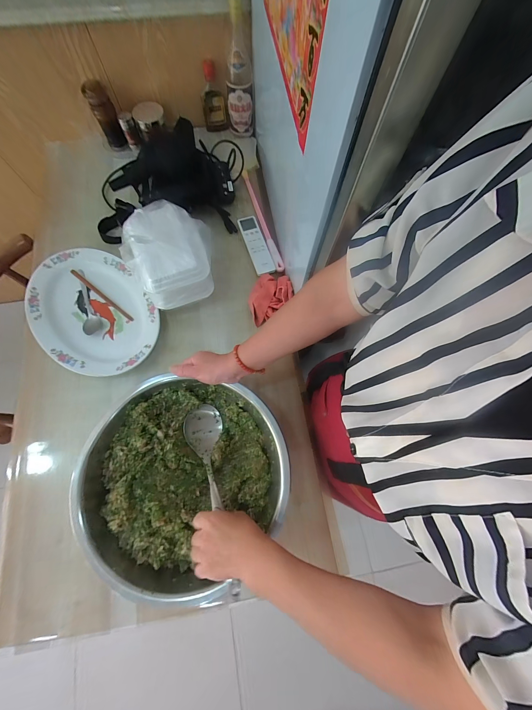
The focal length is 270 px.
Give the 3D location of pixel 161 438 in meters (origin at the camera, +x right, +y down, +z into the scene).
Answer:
(-0.192, 0.153, 0.495)

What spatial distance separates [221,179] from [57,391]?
25.94 inches

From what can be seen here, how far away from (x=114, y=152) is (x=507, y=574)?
1134 millimetres

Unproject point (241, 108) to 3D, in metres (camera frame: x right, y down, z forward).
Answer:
(-0.079, -0.786, 0.861)

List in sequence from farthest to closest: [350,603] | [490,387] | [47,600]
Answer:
[47,600] → [350,603] → [490,387]

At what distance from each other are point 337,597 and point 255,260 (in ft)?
2.184

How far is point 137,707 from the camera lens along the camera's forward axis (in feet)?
3.479

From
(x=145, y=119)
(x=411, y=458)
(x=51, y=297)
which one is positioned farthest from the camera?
(x=145, y=119)

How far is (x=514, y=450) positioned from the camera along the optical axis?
0.555ft

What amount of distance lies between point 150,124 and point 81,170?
0.232 metres

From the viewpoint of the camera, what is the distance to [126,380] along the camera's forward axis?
1.957 feet

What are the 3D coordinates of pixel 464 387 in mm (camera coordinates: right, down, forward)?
(141, 23, 192)

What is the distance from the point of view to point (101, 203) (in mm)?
790

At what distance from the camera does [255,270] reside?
0.702m

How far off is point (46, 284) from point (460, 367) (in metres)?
0.809

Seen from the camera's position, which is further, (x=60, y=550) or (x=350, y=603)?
(x=60, y=550)

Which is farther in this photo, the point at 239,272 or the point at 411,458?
the point at 239,272

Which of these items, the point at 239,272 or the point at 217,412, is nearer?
the point at 217,412

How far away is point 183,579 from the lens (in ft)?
1.424

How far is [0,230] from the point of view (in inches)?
42.73

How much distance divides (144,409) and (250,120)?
3.263 feet

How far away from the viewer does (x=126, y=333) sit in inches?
24.31

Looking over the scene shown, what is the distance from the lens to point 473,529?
7.93 inches
